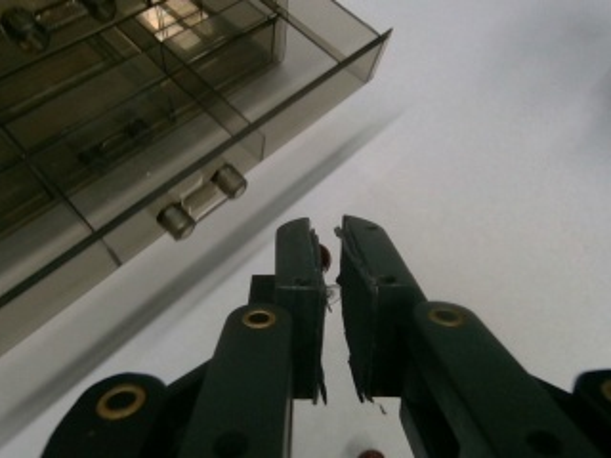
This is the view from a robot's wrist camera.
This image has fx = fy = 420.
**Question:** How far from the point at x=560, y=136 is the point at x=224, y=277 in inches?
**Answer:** 8.5 inches.

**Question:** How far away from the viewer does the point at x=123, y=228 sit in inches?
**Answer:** 5.1 inches.

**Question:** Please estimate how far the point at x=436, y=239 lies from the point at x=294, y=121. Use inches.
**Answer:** 3.7 inches.

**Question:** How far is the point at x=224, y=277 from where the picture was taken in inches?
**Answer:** 7.3 inches.

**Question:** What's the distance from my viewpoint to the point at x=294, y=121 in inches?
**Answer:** 6.8 inches.

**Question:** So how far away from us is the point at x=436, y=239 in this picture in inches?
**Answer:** 8.3 inches.

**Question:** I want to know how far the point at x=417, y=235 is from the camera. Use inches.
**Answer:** 8.3 inches.

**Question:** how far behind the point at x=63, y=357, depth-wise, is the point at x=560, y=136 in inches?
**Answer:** 3.7 inches.

